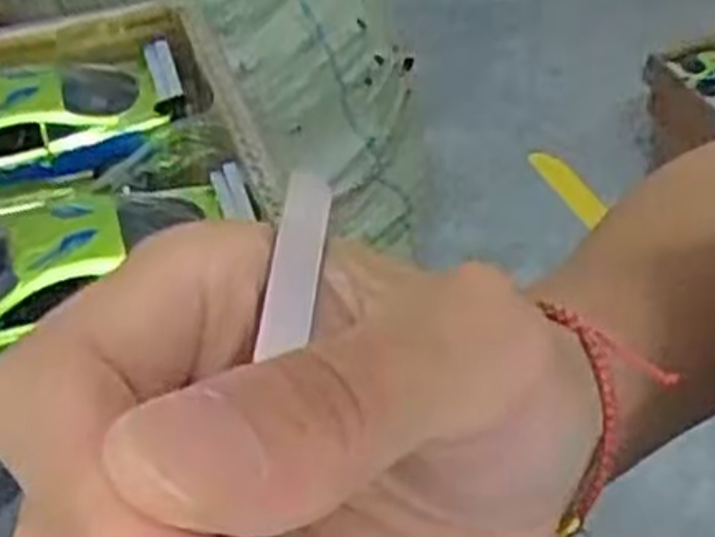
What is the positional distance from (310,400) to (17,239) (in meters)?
0.227

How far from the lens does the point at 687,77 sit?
54.33 inches

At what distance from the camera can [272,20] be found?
109.8 cm

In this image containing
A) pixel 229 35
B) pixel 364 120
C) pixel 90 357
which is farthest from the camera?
pixel 364 120

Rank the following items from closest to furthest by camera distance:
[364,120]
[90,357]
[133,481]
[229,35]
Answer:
[133,481], [90,357], [229,35], [364,120]

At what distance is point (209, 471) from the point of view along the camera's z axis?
0.414 feet

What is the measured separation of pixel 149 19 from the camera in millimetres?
430

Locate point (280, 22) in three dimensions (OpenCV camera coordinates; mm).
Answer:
(-77, -247, 1107)

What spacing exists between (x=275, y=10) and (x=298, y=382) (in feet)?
3.266

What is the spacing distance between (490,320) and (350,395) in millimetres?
25

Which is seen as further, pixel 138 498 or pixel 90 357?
pixel 90 357

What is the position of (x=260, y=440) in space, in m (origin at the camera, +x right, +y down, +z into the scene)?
(-0.011, 0.020, 0.133)

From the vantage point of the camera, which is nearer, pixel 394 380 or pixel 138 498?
pixel 138 498

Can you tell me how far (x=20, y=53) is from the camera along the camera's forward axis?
1.381ft

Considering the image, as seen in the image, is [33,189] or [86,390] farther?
[33,189]

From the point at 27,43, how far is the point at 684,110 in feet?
3.596

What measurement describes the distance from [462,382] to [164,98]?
0.273 m

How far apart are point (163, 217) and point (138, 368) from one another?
0.225 m

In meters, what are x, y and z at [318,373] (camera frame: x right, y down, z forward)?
(-0.005, 0.013, 0.142)

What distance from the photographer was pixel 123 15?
42.4 centimetres

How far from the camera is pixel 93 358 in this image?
0.142 metres

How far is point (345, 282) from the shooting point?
0.178 m

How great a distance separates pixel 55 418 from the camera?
0.447 ft
